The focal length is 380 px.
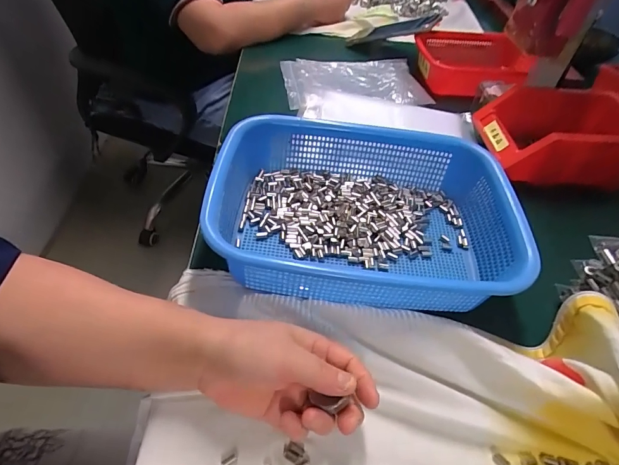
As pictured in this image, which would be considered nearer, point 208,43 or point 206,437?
point 206,437

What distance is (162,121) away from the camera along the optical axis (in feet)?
3.232

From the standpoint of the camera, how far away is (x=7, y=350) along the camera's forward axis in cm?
25.3

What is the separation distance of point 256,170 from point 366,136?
13.1 centimetres

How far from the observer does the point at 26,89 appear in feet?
3.209

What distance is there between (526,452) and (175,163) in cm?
135.8

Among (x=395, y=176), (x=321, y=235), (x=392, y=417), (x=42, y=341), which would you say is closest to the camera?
(x=42, y=341)

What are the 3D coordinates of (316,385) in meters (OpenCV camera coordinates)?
(0.004, 0.101, 0.253)

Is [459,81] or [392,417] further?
[459,81]

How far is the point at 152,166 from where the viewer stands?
1390 mm

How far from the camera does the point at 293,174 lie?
448 mm

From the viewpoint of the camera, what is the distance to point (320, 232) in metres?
0.397

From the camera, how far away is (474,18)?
0.946 metres

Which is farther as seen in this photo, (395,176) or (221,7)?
(221,7)

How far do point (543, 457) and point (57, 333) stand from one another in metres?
0.363

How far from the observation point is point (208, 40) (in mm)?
713

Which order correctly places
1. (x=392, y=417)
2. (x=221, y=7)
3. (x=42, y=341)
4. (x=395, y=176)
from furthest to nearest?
(x=221, y=7), (x=395, y=176), (x=392, y=417), (x=42, y=341)

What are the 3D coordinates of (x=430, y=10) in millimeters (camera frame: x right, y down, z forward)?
(284, -523, 900)

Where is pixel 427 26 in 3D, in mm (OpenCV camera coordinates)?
(203, -354, 657)

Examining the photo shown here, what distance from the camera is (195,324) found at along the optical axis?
0.265m

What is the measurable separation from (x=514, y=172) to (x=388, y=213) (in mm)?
186

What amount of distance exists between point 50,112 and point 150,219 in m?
0.429

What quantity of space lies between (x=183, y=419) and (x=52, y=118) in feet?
3.482
